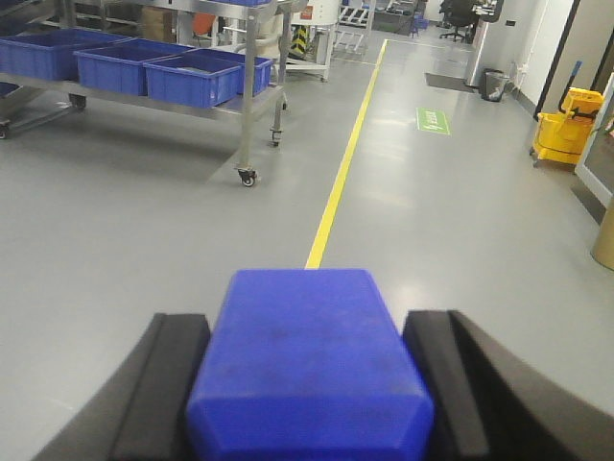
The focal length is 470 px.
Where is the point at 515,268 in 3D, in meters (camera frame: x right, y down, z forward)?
(0.924, 0.234, 2.111)

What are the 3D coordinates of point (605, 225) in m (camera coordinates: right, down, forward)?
(1.359, 0.045, 2.177)

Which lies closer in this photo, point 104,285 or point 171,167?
point 104,285

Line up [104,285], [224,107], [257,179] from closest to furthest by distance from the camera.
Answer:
[104,285]
[224,107]
[257,179]

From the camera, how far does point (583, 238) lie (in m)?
2.43

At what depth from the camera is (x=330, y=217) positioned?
7.659 ft

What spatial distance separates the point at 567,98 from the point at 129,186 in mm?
2734

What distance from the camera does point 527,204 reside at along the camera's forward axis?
2.75 metres

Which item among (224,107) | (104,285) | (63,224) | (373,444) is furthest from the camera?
(224,107)

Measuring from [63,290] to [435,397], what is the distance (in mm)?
1784

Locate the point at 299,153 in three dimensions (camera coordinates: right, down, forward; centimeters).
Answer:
(-3.6, -39.9, 306.8)

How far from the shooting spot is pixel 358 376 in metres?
0.09

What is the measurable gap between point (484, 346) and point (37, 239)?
210.4 cm

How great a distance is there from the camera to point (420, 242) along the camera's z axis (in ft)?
7.27

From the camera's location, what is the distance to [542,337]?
1707 millimetres

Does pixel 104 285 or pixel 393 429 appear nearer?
pixel 393 429

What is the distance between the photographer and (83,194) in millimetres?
2264

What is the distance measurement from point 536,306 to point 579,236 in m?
0.81

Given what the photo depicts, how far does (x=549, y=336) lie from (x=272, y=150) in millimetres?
1931

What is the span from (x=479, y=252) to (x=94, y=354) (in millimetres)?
1641

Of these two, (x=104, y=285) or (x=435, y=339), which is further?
(x=104, y=285)

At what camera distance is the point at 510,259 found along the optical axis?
7.131ft

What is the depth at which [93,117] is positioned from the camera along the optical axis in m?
3.26
